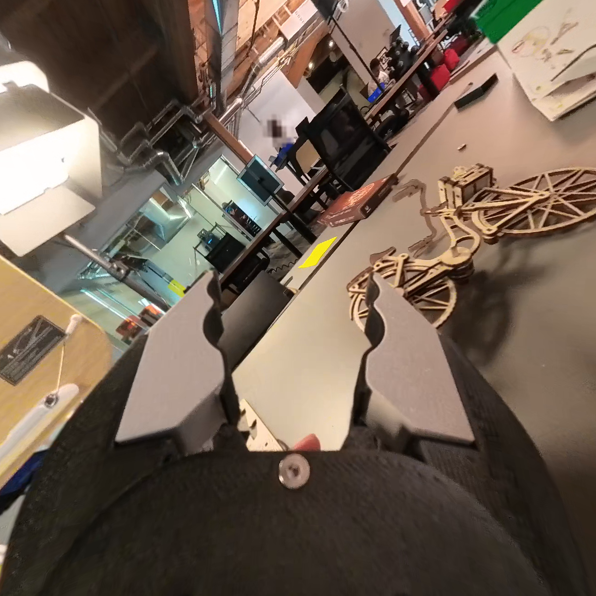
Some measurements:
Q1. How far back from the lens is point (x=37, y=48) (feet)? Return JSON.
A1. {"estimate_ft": 8.1}

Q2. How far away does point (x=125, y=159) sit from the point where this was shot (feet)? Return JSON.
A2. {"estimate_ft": 12.5}

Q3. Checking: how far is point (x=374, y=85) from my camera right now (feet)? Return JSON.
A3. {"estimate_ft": 15.2}

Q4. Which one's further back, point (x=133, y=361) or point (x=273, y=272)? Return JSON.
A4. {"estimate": "point (x=273, y=272)"}

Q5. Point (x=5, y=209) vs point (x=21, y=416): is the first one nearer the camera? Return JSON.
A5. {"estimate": false}

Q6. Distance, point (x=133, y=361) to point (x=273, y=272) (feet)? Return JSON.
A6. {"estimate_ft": 9.9}

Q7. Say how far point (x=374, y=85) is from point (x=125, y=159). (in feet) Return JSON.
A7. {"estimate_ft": 14.6}

